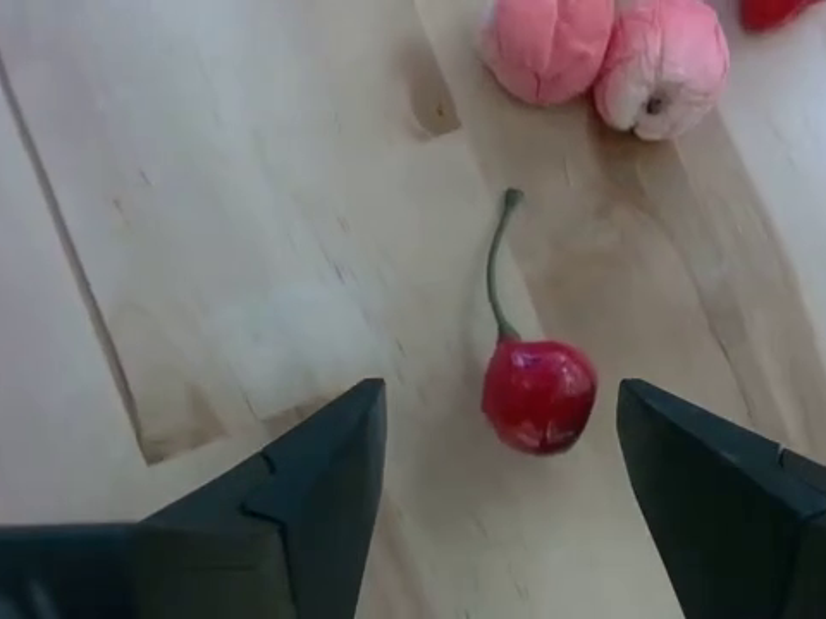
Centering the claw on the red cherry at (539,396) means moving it 0.1 in right and 0.2 in up.
